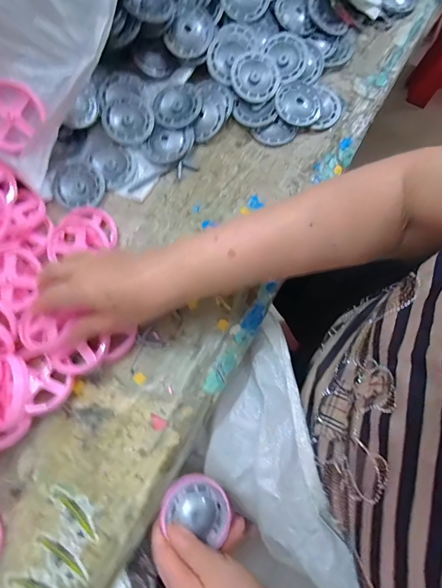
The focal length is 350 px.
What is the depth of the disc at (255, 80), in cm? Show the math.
Edges: (255, 51), (255, 104)
Real span ≈ 6.1 cm
Span in the image = 104 - 51 = 53 px
Distance = focal length * real span / span in the image = 350 * 6.1 / 53 = 40.3 cm
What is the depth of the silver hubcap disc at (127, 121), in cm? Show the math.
Edges: (127, 92), (127, 145)
Real span ≈ 6.2 cm
Span in the image = 145 - 92 = 53 px
Distance = focal length * real span / span in the image = 350 * 6.2 / 53 = 40.9 cm
